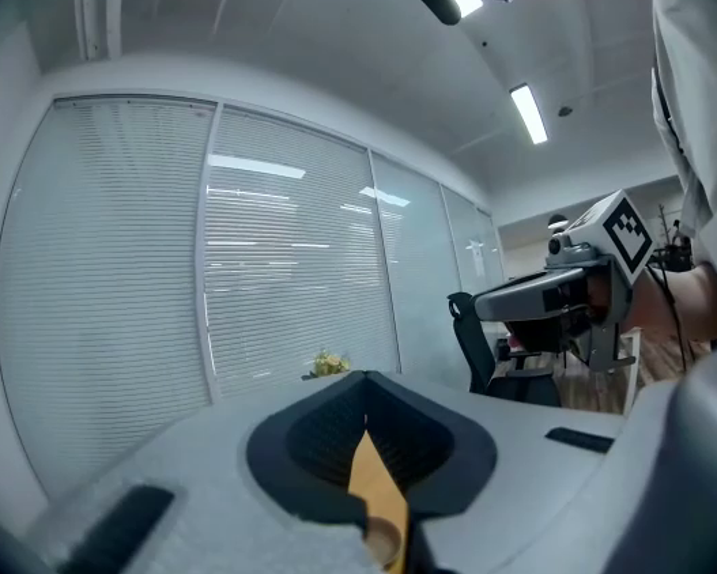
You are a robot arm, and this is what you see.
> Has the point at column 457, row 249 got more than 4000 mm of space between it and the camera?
No.
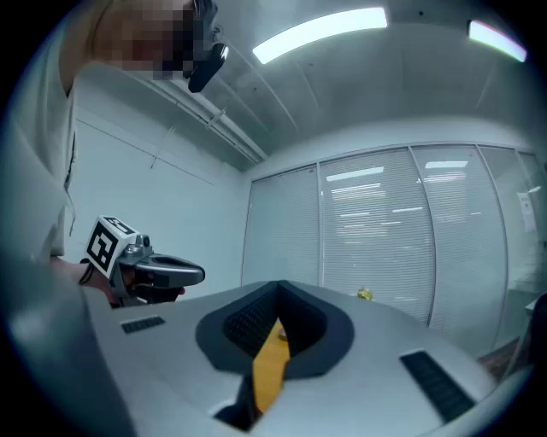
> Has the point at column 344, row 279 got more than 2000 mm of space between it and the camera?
No.
